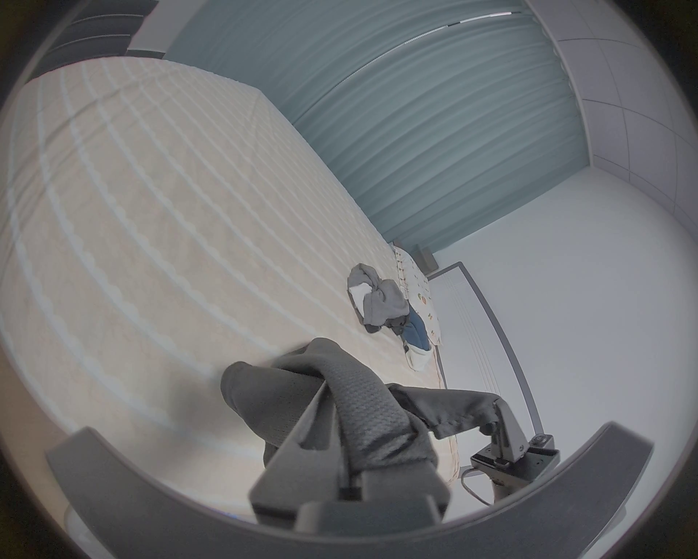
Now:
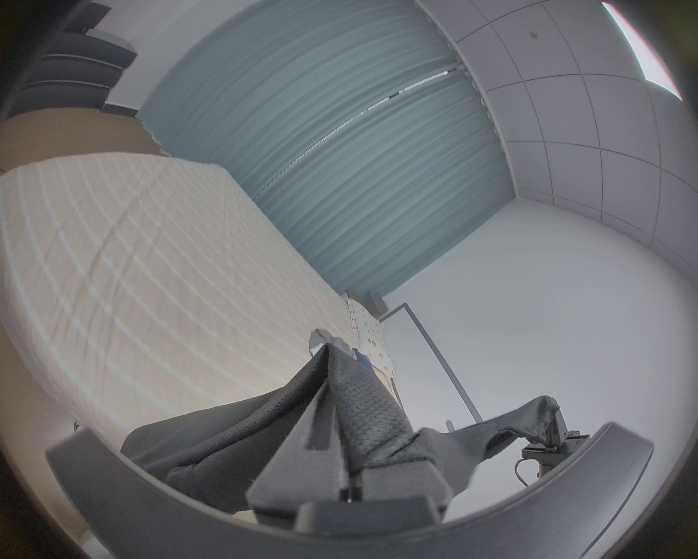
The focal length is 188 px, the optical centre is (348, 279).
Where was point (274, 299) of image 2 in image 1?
[306, 214]
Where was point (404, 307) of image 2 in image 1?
[458, 266]
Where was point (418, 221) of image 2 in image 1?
[485, 167]
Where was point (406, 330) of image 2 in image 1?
[460, 291]
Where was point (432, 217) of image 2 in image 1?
[500, 165]
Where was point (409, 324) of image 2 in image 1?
[464, 285]
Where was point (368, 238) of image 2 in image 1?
[424, 179]
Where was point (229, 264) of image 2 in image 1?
[247, 159]
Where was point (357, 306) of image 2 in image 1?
[405, 256]
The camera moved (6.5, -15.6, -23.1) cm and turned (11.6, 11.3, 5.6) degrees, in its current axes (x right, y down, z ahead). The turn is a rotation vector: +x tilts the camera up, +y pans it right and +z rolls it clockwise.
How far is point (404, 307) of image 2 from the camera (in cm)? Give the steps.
In image 1: (458, 266)
Lens distortion: too large to triangulate
Estimated depth ≈ 187.3 cm
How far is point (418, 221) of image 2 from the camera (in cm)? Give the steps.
In image 1: (485, 167)
Lens distortion: too large to triangulate
Estimated depth ≈ 183.5 cm
